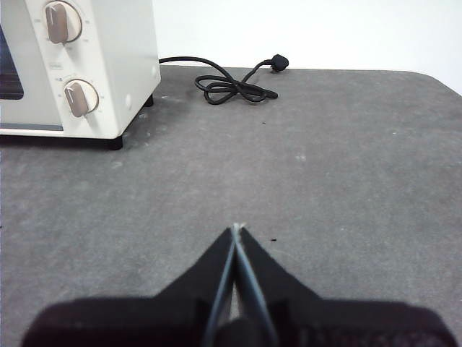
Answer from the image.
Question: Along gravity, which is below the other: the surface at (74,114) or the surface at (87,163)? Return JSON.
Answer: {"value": "surface at (87,163)"}

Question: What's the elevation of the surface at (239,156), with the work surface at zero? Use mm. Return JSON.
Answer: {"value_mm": 0}

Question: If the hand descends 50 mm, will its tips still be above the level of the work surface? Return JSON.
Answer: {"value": true}

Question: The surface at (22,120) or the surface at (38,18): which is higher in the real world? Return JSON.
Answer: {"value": "surface at (38,18)"}

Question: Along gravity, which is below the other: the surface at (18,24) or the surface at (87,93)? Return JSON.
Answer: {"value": "surface at (87,93)"}

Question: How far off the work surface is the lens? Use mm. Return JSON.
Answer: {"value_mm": 212}

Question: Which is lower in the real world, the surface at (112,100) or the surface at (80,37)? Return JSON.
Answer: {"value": "surface at (112,100)"}

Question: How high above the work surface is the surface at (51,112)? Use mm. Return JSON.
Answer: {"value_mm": 56}

